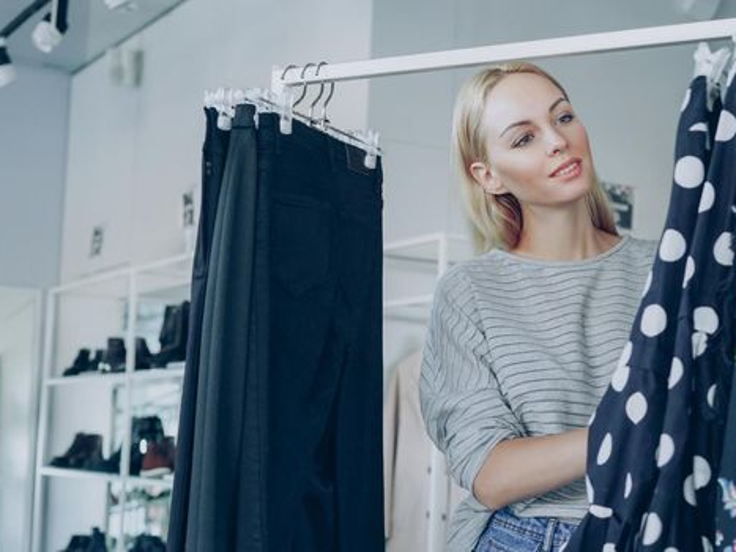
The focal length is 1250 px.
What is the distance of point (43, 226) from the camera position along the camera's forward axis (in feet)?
26.0

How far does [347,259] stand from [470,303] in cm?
32

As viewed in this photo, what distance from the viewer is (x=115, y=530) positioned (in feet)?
22.2

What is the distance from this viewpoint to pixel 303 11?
209 inches

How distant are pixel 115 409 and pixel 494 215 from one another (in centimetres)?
540

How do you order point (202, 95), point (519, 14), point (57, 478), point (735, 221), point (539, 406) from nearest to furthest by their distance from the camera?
1. point (735, 221)
2. point (539, 406)
3. point (519, 14)
4. point (202, 95)
5. point (57, 478)

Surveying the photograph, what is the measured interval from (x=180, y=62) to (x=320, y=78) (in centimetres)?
471

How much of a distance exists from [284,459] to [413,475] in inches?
92.3

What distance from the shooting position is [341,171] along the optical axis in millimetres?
2100

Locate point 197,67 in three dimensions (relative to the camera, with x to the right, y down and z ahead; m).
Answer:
(-0.86, -1.06, 6.34)

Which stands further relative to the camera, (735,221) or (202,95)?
(202,95)

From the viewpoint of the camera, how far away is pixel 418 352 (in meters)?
4.50

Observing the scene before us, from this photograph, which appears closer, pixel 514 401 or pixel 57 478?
pixel 514 401

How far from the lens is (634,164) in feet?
17.4

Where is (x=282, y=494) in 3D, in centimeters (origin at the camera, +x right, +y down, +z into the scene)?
(-13, 34, 192)

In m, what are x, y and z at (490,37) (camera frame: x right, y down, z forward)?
(0.50, -0.97, 5.05)

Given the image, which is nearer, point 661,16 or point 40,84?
point 661,16

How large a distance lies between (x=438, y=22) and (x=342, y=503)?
3190 millimetres

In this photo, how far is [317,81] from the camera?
203 centimetres

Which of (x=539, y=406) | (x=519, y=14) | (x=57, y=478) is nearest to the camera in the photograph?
(x=539, y=406)

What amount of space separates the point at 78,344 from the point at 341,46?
3.28 m

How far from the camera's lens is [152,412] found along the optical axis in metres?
6.73

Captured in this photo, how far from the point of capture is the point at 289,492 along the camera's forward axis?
1934 mm
